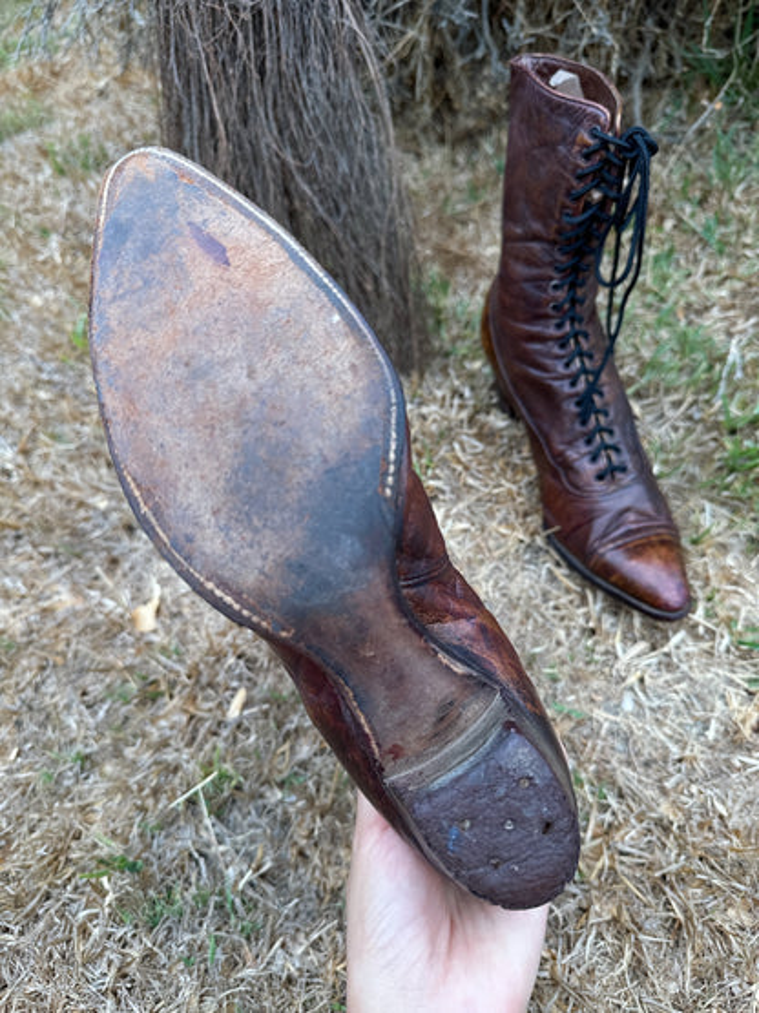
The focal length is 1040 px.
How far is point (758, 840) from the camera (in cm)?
41.1
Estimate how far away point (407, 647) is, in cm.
32.0
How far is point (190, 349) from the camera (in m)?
0.31
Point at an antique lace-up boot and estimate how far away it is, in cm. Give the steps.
Location: (314, 521)
Edges: (112, 170), (539, 904)
Apparent size = √((539 - 112)² + (904 - 170)²) = 849 px
Real size ≈ 25.0 cm
Distance from the camera = focal length × real size / apparent size = 1040 × 25.0 / 849 = 30.6 cm
